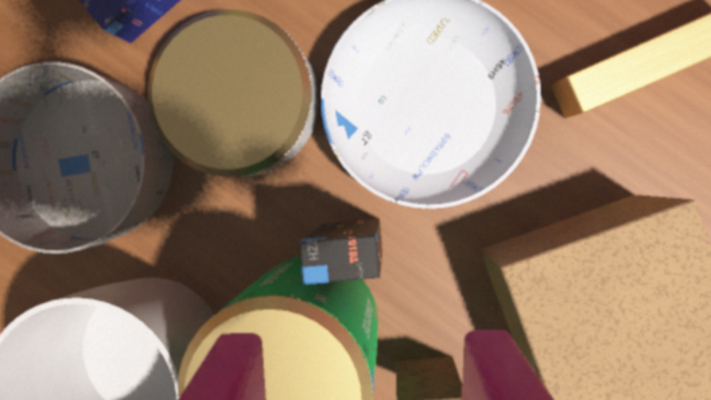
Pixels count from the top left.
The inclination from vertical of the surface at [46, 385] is 4°.
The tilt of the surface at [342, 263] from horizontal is 0°.
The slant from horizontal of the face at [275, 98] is 0°.
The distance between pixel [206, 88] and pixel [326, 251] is 11.1cm.
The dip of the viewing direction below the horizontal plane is 85°.
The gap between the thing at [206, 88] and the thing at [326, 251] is 3.9cm.
